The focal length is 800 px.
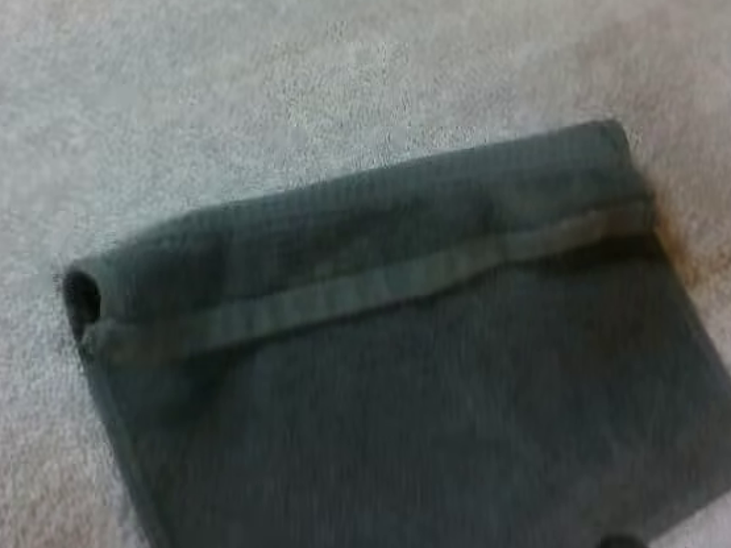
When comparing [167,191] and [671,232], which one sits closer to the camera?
[167,191]

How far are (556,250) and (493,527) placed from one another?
139 millimetres

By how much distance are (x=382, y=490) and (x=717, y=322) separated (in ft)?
0.69

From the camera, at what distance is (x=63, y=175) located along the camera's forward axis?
0.33 metres

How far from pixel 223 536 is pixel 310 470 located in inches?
1.70

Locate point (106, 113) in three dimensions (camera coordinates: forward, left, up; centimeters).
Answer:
(34.5, 11.0, 6.8)

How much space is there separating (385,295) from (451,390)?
0.172 feet

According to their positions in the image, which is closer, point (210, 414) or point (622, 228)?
point (210, 414)

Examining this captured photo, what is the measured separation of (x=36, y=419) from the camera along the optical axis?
1.011 ft

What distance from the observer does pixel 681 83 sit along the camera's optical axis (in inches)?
18.17

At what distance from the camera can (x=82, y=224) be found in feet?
1.09

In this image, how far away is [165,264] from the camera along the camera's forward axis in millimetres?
333

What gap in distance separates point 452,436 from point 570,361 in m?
0.07

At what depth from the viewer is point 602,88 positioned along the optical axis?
1.445ft

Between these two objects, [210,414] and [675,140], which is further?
[675,140]

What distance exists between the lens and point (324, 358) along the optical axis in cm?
34.8

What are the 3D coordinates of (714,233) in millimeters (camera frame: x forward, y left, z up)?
(445, -192, 22)

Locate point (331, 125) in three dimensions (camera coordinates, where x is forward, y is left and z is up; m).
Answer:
(0.379, 0.016, 0.070)

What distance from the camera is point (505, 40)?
42.6cm

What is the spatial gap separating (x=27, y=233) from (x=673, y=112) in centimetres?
34.3

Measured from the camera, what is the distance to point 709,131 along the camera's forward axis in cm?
46.1
